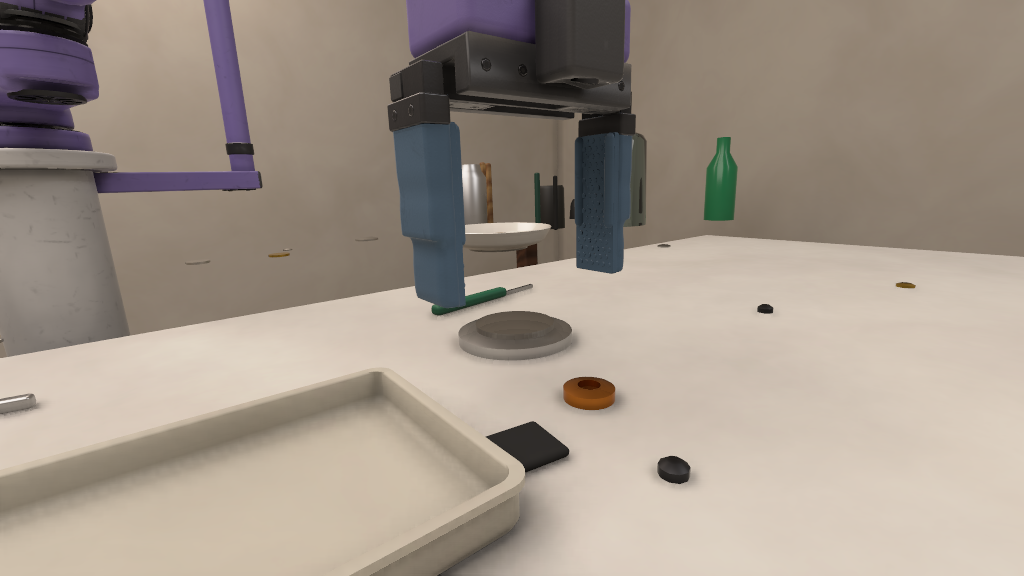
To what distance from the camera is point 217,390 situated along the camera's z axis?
353 mm

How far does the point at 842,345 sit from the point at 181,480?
1.617ft

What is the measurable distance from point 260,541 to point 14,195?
0.576 m

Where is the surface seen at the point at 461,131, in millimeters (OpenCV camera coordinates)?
(-253, -785, 2284)

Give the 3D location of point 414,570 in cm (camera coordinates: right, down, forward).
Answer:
(-3.6, 10.4, 16.7)

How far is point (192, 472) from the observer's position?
9.55 inches

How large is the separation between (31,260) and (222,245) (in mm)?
1348

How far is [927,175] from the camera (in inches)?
56.40

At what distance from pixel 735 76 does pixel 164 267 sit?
90.45 inches

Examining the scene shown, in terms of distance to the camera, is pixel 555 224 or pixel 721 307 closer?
pixel 721 307

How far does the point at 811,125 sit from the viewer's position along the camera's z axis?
1657 millimetres

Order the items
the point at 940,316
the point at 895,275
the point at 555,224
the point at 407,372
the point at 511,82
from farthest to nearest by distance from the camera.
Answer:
the point at 555,224 > the point at 895,275 > the point at 940,316 > the point at 407,372 > the point at 511,82

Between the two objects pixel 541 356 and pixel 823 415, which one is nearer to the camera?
pixel 823 415

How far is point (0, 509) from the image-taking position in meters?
0.210

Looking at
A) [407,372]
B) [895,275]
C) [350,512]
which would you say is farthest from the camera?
[895,275]

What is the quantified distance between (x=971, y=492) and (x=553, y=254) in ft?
8.556

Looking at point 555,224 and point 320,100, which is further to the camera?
point 320,100

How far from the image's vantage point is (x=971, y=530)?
0.191 metres

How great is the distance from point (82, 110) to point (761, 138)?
2377mm

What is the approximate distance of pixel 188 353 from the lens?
438mm

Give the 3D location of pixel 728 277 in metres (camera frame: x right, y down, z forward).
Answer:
(0.326, -0.016, 0.686)

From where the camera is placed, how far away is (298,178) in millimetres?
1860

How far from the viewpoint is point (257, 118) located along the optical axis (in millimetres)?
1740
